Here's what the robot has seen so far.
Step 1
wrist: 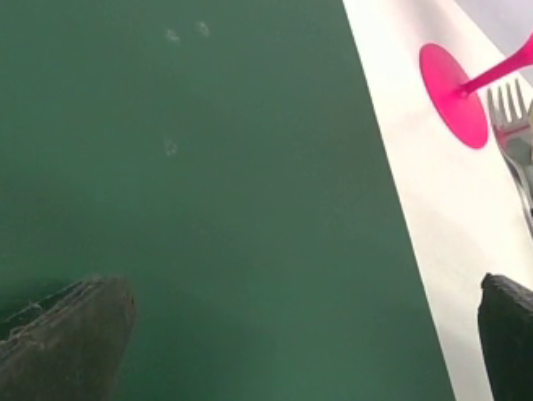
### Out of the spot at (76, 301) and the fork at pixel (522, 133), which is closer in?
The spot at (76, 301).

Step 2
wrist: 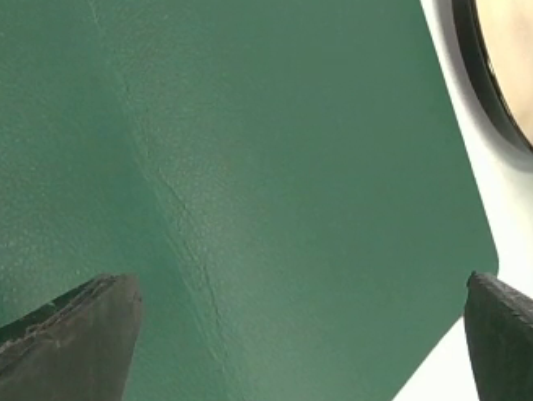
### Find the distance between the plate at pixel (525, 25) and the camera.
46.4cm.

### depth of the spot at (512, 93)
43.9cm.

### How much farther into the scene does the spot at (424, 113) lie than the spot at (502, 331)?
24.6cm.

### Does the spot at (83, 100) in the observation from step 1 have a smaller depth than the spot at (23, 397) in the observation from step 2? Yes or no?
No.

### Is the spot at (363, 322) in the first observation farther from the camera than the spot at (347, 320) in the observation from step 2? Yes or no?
No.

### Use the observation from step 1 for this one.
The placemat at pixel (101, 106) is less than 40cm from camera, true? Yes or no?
Yes.

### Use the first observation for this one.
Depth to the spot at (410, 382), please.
24.5cm.

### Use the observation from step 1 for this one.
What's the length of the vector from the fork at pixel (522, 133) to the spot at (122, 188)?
32.0cm.

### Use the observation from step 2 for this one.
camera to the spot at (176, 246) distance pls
23.2cm.

